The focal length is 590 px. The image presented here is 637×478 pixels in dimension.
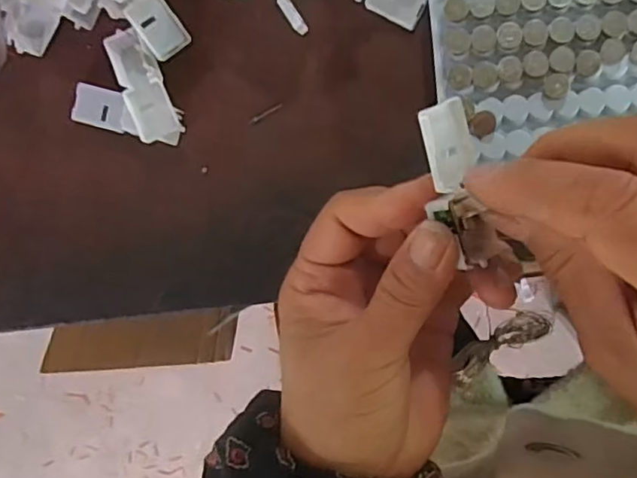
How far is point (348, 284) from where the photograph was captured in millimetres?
227

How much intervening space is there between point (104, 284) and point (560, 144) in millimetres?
242

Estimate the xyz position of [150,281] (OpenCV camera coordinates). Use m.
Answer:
(-0.083, 0.023, 0.314)

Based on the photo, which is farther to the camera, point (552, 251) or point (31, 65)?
point (31, 65)

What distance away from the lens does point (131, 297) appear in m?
0.317

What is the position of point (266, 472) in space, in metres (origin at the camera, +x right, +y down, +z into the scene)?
(-0.018, 0.086, 0.216)

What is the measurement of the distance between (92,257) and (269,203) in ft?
0.305

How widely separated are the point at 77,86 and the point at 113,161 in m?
0.041

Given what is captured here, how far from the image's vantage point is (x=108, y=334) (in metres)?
0.845

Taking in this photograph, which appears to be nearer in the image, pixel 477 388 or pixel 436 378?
pixel 436 378

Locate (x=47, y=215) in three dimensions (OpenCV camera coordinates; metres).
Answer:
(-0.133, -0.011, 0.319)

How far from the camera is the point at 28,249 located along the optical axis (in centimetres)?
32.3

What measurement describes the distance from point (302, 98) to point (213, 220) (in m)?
0.076

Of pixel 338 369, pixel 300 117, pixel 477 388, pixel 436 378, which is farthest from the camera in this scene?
pixel 477 388

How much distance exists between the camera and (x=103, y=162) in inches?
12.49

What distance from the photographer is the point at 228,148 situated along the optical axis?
308mm

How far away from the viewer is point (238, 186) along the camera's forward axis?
307 mm

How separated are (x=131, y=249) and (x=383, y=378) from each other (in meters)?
0.168

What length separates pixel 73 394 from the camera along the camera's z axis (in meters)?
1.110

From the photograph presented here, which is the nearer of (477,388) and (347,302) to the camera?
(347,302)

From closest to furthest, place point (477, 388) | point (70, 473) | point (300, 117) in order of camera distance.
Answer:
point (300, 117) < point (477, 388) < point (70, 473)

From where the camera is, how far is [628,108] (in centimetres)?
25.5

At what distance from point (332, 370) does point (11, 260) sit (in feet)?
0.662
